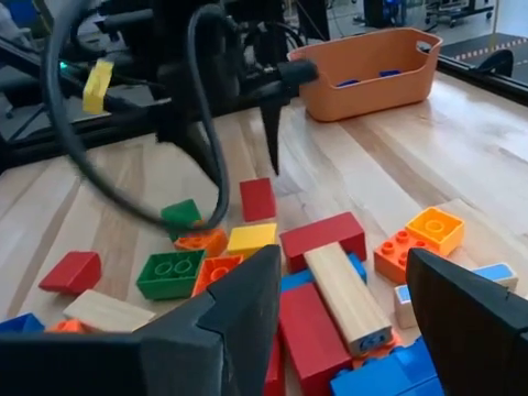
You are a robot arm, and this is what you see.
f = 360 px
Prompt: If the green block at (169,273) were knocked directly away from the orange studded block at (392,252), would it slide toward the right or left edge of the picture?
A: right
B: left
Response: B: left

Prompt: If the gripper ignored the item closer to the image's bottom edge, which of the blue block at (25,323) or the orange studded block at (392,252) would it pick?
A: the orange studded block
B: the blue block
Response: A: the orange studded block

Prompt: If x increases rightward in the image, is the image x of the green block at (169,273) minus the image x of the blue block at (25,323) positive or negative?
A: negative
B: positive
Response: B: positive

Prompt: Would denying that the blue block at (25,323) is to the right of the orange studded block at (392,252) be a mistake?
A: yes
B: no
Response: B: no

